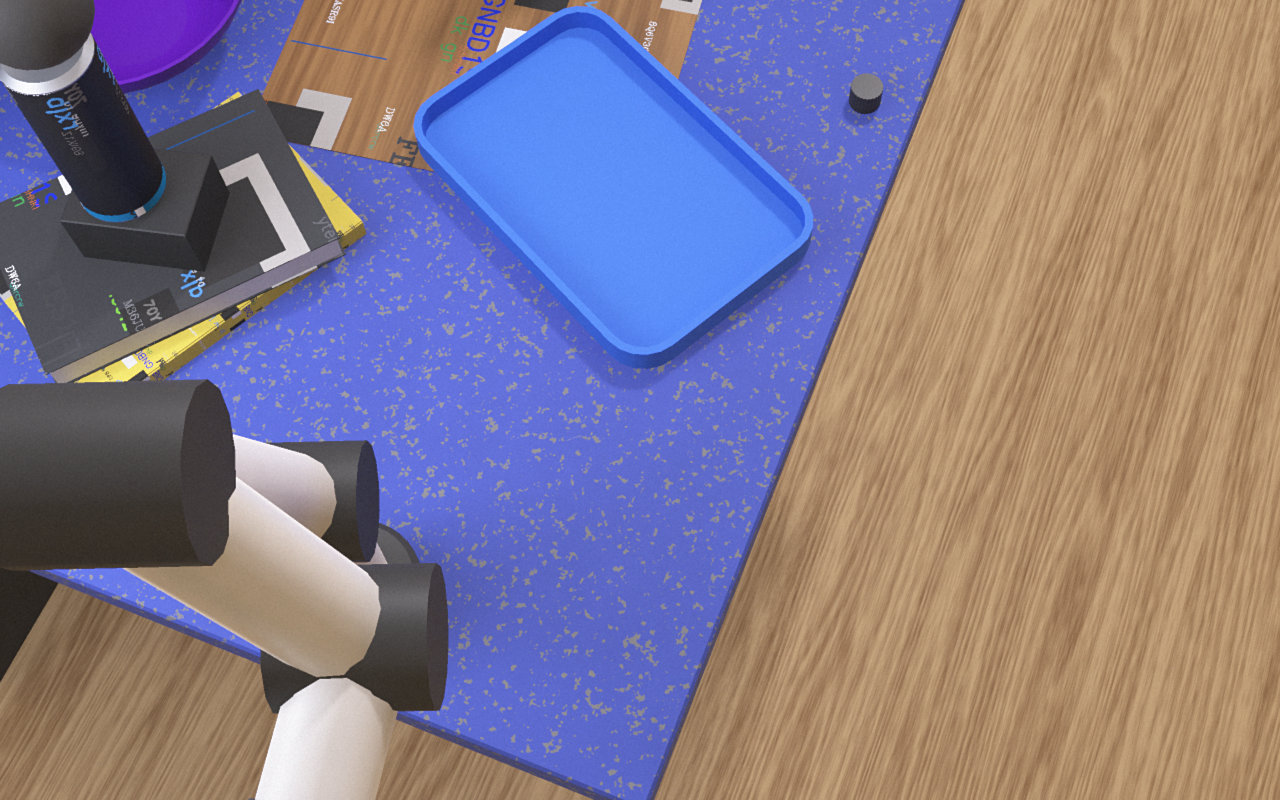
Please report the distance between the lens and the point at x=396, y=110.
A: 443.4 cm B: 273.6 cm C: 104.1 cm D: 168.8 cm
Answer: C
how far away is the box near x=165, y=225 from the book near x=159, y=302
A: 5.4 cm B: 22.9 cm C: 11.1 cm D: 2.6 cm
Answer: A
Say the depth of the cap near x=865, y=93.
A: 53.4 cm B: 101.9 cm
Answer: B
Out of the box near x=165, y=225 and the point at x=152, y=96, which is closer in?
A: the point at x=152, y=96 B: the box near x=165, y=225
Answer: B
